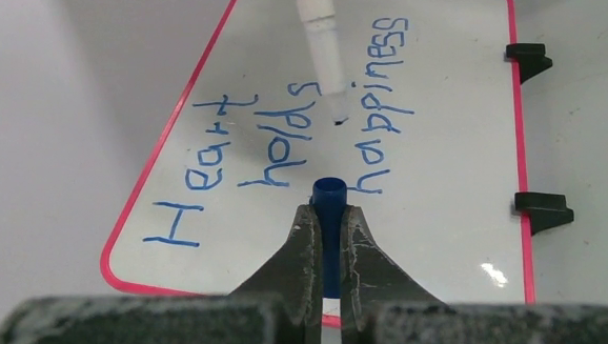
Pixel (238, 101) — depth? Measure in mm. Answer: 383mm.
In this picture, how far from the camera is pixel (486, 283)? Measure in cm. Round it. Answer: 27cm.
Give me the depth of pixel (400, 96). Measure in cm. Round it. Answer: 36cm.
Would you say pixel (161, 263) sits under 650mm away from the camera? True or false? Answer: True.
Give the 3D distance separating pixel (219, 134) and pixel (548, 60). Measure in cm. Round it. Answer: 28cm.
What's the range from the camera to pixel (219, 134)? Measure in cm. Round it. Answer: 36cm.
